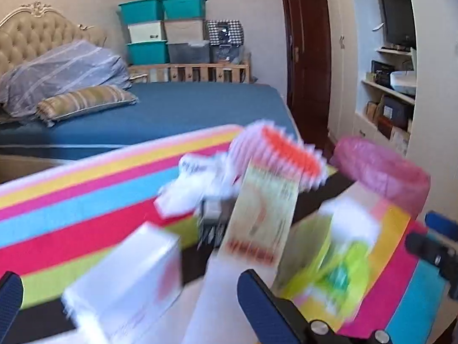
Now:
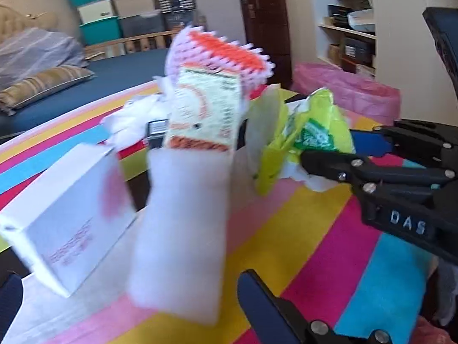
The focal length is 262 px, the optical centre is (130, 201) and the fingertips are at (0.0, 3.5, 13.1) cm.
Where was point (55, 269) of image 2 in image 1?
[112, 341]
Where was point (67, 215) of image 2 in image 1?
[131, 302]
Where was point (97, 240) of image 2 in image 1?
[147, 317]
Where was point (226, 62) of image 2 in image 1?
[289, 166]
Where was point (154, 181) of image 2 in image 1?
[211, 278]
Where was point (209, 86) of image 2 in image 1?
[271, 189]
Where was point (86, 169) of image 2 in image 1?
[153, 262]
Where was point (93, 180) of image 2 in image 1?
[157, 273]
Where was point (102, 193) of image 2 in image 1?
[160, 282]
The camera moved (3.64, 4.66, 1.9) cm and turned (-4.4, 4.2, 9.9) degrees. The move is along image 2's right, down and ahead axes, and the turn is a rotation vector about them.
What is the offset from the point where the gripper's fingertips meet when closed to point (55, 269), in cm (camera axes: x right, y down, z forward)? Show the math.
Same point in image 1: (112, 341)
Lens distortion: noticeable, but triangulation still works here
Corrected for the turn = (112, 341) rotated by (4.4, -4.2, -9.9) degrees = (116, 319)
Shift in x = 116 − 55 = 61 px
Pixels from centre = 116 − 130 = -14 px
Depth = (focal length × move right − pixels from centre × move ahead) ÷ shift = (262 × 3.64 − (-14) × 1.9) ÷ 61 = (953.68 − (-26.6)) ÷ 61 = 980.28 ÷ 61 = 16.1 cm
Right of the camera ≈ -4.8 cm
Down from the camera ≈ 4.4 cm
From the fingertips = (right, down, depth) − fingertips = (-4.8, 4.4, 16.1) − (0.0, 3.5, 13.1) = (-4.8, 0.9, 3.0) cm
Between the fingers? no
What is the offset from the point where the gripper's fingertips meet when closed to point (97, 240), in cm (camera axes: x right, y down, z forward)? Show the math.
Same point in image 1: (147, 317)
Lens distortion: too large to triangulate
Depth ≈ 18.1 cm
Right of the camera = (x − centre x) × depth ÷ focal length = (97 − 130) × 18.1 ÷ 262 = -2.3 cm
Down from the camera = (y − centre y) × depth ÷ focal length = (240 − 201) × 18.1 ÷ 262 = 2.7 cm
From the fingertips = (right, down, depth) − fingertips = (-2.3, 2.7, 18.1) − (0.0, 3.5, 13.1) = (-2.3, -0.8, 5.0) cm
Between the fingers? no
